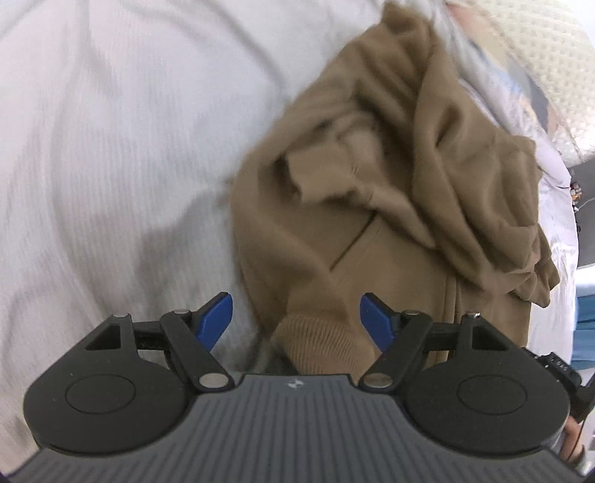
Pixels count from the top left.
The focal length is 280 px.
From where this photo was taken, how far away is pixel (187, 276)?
21.0 cm
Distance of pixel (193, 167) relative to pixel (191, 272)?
9.0 cm
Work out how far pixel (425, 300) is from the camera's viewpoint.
27.8 cm
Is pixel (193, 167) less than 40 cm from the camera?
yes
